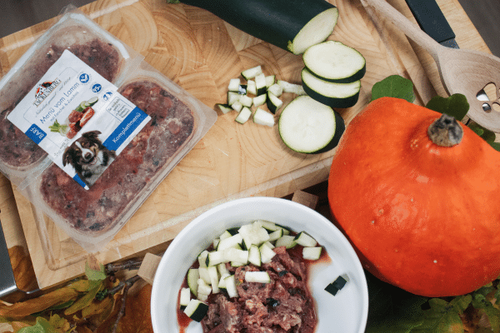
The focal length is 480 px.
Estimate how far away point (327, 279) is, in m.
0.337
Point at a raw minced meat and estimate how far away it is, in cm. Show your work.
Location: (125, 164)
Opposite edges: (67, 221), (183, 102)
Size in pixels = √((183 - 67)² + (221 - 102)²) = 166 px
Real size ≈ 13.6 cm
Depth = focal length × real size / size in pixels = 480 × 13.6 / 166 = 39.3 cm
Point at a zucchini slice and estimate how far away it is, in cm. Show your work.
Location: (310, 126)
Opposite edges: (279, 117), (342, 134)
Size in pixels = √((342 - 279)² + (134 - 117)²) = 65 px
Real size ≈ 5.2 cm
Depth = focal length × real size / size in pixels = 480 × 5.2 / 65 = 38.4 cm
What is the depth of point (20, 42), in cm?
42.5
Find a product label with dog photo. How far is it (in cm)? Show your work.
Location: (77, 119)
Opposite edges: (36, 86), (119, 152)
Size in pixels = √((119 - 36)² + (152 - 86)²) = 106 px
Real size ≈ 8.9 cm
Depth = focal length × real size / size in pixels = 480 × 8.9 / 106 = 40.3 cm
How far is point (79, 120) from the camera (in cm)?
40.1
